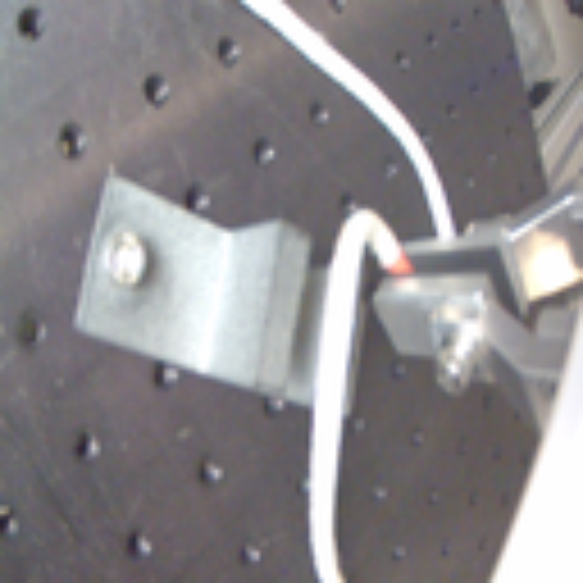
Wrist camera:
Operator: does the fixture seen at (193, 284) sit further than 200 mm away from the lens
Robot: No.
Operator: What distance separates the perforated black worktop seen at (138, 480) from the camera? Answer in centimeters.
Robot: Roughly 11.0 cm.
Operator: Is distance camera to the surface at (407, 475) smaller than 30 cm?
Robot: Yes.
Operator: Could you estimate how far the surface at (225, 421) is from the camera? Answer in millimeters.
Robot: Roughly 124 mm.
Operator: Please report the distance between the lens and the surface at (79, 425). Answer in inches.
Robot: Roughly 4.0 in.
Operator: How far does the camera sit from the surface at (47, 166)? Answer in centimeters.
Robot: Roughly 9.7 cm.
